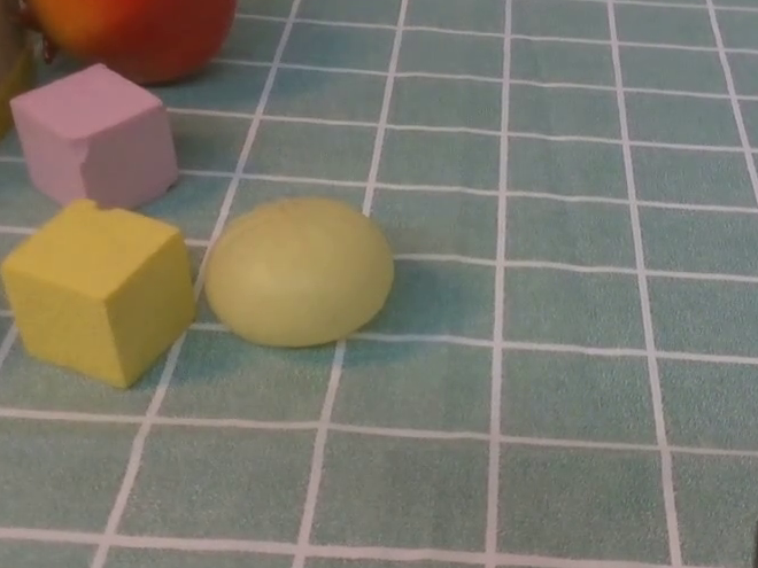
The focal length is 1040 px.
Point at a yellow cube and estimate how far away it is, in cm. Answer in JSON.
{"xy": [94, 275], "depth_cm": 28.4}
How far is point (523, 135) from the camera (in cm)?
41.9
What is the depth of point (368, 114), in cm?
42.4
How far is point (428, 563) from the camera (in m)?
0.265
